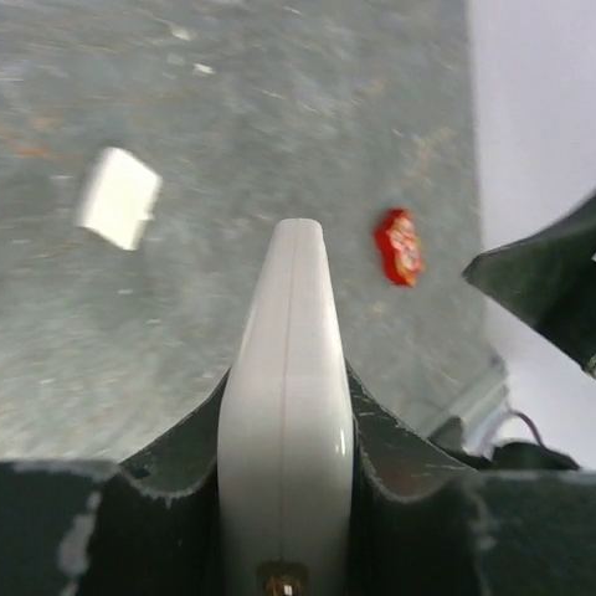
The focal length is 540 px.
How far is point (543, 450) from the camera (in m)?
0.531
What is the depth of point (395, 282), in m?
0.540
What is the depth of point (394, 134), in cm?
54.7
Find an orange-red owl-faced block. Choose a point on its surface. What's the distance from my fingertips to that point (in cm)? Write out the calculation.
Where the fingertips would meet: pixel (292, 369), depth: about 14.9 cm
Orange-red owl-faced block: pixel (395, 236), depth: about 51.6 cm
Ahead = object depth - fingertip depth = 51.6 - 14.9 = 36.7 cm
Right of the fingertips: about 9.4 cm
Down from the fingertips: about -7.9 cm
Total distance = sqrt(ahead^2 + right^2 + down^2) = sqrt(36.7^2 + 9.4^2 + (-7.9)^2) = 38.7 cm
